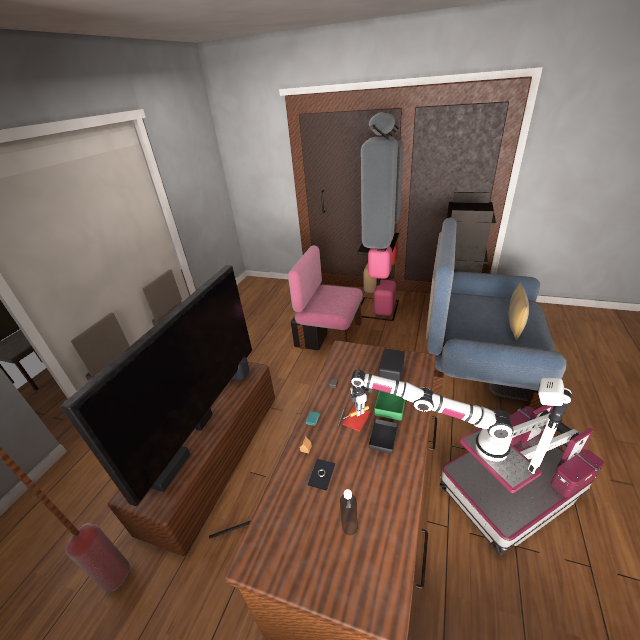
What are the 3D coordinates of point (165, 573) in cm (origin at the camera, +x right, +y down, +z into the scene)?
(-95.1, 156.0, 219.7)

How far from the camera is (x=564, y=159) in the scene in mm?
3468

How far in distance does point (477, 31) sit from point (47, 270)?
4114 mm

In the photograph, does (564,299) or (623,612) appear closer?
(623,612)

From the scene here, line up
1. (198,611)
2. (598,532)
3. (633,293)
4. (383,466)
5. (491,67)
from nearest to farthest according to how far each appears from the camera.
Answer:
(383,466)
(198,611)
(598,532)
(491,67)
(633,293)

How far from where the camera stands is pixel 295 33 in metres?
3.586

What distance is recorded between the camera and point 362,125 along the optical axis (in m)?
3.791

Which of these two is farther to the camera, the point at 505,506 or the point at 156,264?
the point at 156,264

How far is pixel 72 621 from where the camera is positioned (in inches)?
79.98

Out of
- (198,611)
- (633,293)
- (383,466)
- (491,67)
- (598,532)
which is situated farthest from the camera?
(633,293)

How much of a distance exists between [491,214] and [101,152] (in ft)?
11.398

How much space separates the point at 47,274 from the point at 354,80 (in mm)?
3345

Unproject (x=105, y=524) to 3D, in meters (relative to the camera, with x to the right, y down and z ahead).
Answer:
(-1.488, 1.419, 2.476)

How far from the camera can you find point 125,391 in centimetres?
179.8

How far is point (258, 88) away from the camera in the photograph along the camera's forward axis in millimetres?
3980

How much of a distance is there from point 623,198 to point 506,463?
127.46 inches

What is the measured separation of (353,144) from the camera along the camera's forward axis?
3.923 metres

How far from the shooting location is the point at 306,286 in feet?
11.829

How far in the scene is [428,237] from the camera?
4.235m

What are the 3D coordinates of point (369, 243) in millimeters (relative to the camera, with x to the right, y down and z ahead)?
(496, -766, 3575)

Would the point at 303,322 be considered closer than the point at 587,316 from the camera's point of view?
Yes

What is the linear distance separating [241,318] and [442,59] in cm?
304.4

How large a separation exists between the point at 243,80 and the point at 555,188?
3.528m
